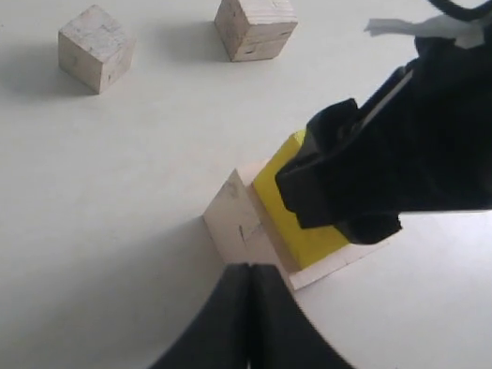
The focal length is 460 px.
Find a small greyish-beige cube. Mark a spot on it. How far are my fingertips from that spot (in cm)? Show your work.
Where the fingertips would meet: pixel (256, 298), depth: about 12.0 cm
Small greyish-beige cube: pixel (96, 49), depth: about 33.2 cm
Ahead = object depth - fingertip depth = 33.2 - 12.0 = 21.2 cm
Right of the fingertips: about -11.1 cm
Down from the fingertips: about -12.2 cm
Straight-line distance = sqrt(ahead^2 + right^2 + down^2) = sqrt(21.2^2 + (-11.1)^2 + (-12.2)^2) = 26.9 cm
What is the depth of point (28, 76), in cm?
34.7
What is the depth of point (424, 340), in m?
0.366
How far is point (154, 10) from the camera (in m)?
0.419
